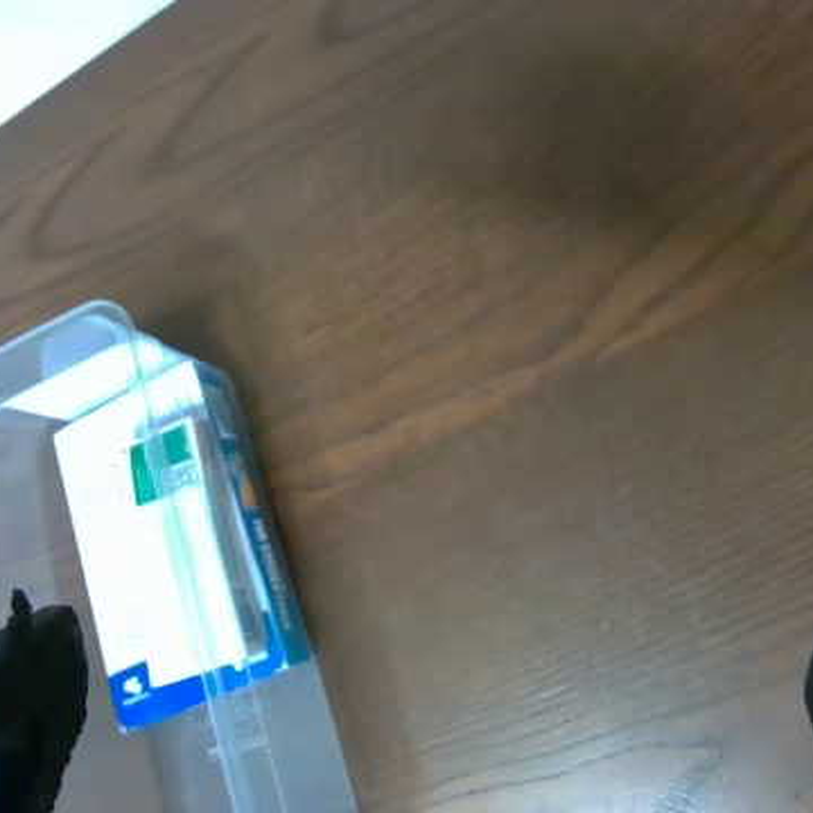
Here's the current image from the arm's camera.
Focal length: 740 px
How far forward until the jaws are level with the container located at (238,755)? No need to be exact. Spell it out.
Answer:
eight inches
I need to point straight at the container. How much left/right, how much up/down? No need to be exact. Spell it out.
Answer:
left by four inches / down by ten inches
